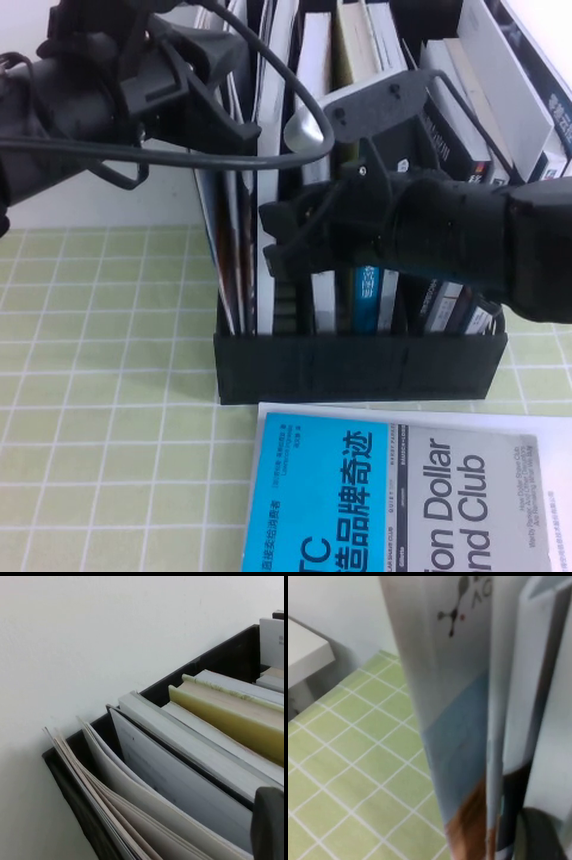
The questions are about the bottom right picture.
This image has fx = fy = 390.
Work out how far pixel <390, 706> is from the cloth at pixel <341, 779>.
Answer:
About 115 millimeters.
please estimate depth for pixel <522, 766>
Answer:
About 109 millimeters.
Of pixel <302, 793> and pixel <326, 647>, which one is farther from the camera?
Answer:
Pixel <326, 647>.
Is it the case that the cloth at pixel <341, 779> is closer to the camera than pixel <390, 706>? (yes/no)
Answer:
Yes.
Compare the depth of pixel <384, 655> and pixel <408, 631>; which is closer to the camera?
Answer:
Pixel <408, 631>.
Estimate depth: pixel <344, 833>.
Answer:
About 373 millimeters.
